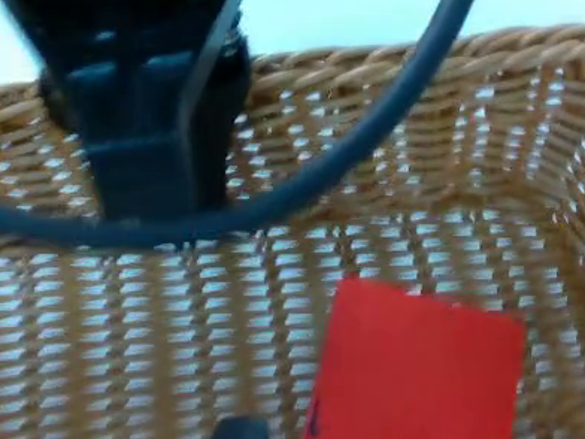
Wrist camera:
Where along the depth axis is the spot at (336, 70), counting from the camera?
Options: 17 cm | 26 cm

26 cm

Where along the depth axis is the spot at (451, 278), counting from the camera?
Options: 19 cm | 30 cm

30 cm

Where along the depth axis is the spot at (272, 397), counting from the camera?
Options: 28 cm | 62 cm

28 cm

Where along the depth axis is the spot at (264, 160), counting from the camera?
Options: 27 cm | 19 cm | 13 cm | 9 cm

27 cm

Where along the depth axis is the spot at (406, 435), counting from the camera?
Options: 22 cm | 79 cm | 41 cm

22 cm

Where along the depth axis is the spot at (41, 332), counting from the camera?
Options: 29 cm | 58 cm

29 cm

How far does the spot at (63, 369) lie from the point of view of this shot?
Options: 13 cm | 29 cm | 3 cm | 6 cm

29 cm

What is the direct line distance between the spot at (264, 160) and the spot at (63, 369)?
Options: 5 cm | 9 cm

9 cm

